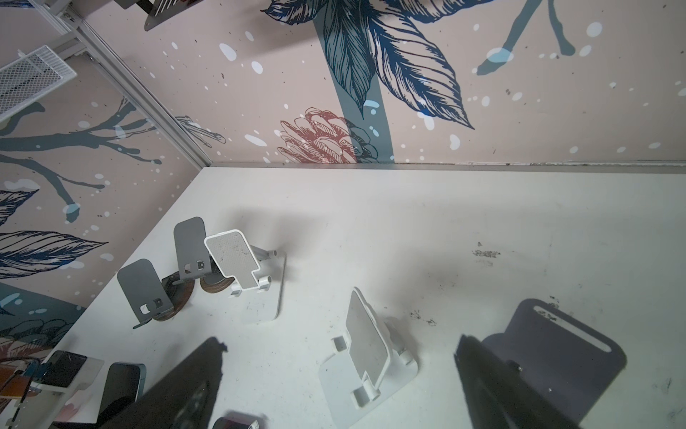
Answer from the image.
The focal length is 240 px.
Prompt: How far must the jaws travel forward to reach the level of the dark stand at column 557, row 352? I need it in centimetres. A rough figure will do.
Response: ~5 cm

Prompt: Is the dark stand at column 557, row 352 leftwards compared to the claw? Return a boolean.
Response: False

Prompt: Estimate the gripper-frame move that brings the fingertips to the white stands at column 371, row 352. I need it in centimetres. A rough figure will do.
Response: 3 cm to the right, then 11 cm down, then 7 cm forward

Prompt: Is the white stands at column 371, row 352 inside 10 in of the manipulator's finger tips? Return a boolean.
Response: True

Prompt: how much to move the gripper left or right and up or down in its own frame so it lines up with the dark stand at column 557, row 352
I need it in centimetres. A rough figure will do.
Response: 16 cm to the right, then 7 cm down

